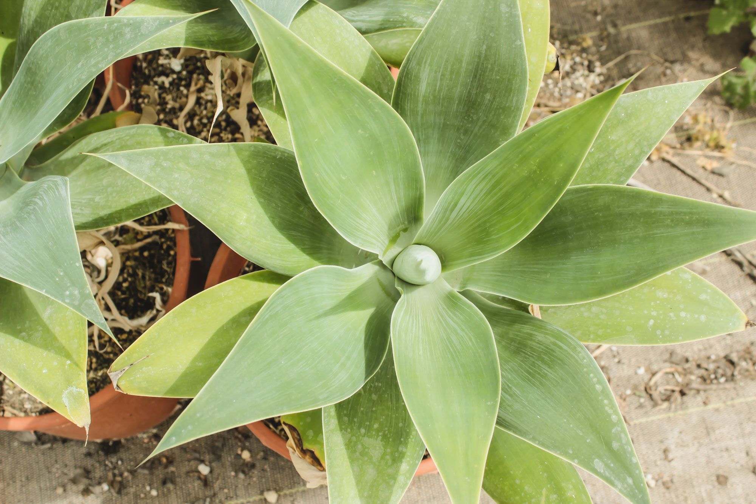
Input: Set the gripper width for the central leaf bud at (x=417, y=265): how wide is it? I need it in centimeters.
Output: 3 centimeters
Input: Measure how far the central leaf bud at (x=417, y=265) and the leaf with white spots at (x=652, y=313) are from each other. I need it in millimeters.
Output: 178 millimeters
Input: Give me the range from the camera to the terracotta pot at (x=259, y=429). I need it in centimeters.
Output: 68 centimeters
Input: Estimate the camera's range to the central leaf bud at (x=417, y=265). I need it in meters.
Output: 0.49 meters
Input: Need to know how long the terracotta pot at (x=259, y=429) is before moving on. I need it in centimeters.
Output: 27 centimeters
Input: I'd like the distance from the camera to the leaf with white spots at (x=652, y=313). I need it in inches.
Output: 21 inches
